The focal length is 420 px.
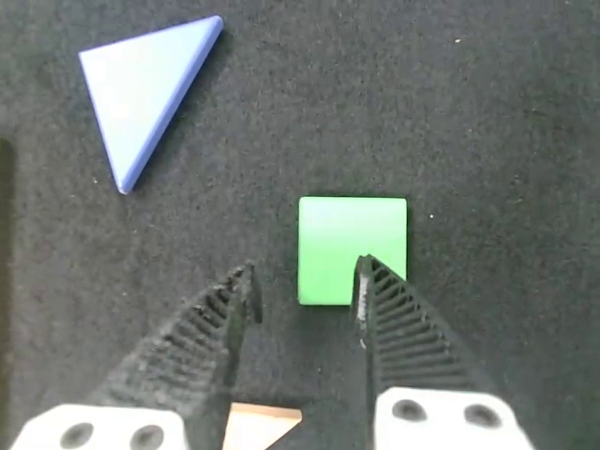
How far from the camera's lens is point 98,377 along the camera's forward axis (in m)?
0.14

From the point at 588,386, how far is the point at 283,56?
0.15 meters

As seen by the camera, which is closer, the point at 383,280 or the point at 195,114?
the point at 383,280

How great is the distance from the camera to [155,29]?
0.492 ft

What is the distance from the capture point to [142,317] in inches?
5.74

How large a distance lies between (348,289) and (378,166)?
0.04 meters

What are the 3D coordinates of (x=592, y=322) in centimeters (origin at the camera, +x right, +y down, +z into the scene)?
(10.2, 3.6, 14.7)

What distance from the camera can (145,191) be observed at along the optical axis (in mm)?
147

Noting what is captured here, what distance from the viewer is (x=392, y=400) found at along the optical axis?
0.249 feet

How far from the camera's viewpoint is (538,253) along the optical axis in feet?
0.48

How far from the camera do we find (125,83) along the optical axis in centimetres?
14.0

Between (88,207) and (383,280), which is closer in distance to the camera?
(383,280)

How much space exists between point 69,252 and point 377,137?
0.11 metres

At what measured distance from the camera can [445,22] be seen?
0.15 m

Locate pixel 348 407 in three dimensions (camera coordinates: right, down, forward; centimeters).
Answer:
(1.8, 6.4, 14.5)

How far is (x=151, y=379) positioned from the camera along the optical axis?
8.2 centimetres

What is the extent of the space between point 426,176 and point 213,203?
0.07 metres

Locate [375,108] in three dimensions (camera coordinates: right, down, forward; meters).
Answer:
(0.028, -0.039, 0.150)

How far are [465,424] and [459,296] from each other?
3.17 inches

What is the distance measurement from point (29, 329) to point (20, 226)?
0.116 ft
